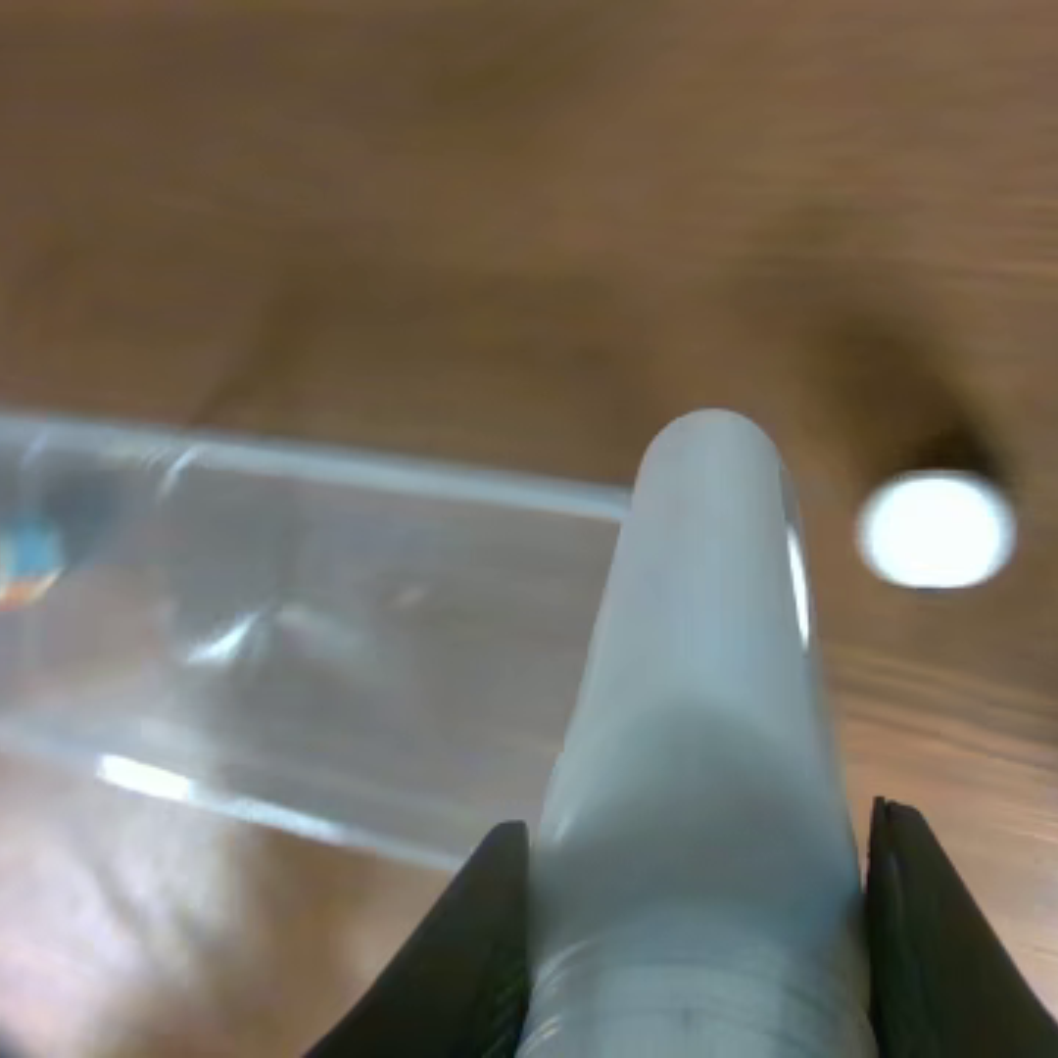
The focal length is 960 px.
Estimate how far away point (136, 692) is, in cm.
48.6
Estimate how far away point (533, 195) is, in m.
0.390
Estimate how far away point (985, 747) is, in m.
0.357
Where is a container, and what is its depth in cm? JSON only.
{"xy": [277, 636], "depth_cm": 45.4}
